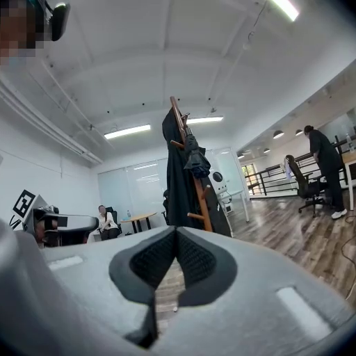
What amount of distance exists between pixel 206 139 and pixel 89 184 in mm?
4725

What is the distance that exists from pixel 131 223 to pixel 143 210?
0.549 meters

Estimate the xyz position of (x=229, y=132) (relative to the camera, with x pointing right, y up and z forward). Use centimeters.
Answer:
(231.4, 203.3, 428.3)

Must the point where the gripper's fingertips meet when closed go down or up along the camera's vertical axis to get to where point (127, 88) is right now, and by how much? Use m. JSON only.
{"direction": "up", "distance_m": 2.380}

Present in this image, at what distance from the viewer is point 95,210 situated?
286.5 cm

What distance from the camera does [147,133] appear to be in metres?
3.732

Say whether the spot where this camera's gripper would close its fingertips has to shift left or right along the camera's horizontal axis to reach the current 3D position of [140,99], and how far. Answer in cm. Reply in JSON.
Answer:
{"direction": "left", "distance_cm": 106.5}

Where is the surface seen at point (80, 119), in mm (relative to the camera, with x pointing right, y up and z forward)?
(-2760, 1679, 2082)

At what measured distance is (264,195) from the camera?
10.661 ft

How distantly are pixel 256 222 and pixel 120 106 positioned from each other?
4678 mm

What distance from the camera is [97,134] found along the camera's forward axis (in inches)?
105.97

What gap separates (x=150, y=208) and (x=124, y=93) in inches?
135.54

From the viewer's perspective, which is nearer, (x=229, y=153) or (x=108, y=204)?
(x=108, y=204)

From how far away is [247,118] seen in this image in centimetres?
317.5

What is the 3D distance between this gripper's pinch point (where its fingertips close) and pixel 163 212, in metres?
2.992

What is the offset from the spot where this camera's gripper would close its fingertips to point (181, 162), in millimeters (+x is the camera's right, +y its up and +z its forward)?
(35, 144, 518)

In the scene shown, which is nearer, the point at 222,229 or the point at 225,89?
the point at 222,229

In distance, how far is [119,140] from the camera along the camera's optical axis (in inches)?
133.12

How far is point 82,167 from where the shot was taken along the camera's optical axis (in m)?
2.829

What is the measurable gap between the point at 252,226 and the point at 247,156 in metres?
3.423

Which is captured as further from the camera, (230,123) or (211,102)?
(230,123)

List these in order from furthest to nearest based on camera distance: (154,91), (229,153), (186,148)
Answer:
1. (229,153)
2. (154,91)
3. (186,148)

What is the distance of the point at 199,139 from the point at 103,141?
3.624 meters

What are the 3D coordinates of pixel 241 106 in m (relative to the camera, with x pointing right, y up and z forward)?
(2.408, 2.639, 3.163)

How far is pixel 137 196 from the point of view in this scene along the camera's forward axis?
10.716 feet

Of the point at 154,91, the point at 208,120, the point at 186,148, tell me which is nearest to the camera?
the point at 186,148

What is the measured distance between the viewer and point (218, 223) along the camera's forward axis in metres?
0.532
